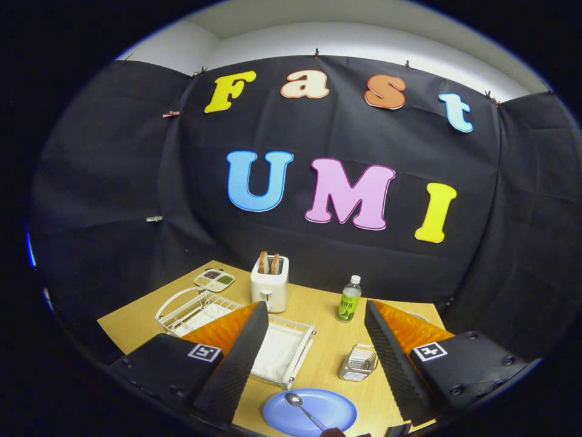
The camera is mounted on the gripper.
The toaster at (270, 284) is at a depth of 61 centimetres.
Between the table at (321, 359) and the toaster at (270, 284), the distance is 32 centimetres.
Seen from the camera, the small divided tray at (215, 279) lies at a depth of 81 centimetres.
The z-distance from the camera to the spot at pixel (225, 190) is 95 centimetres.
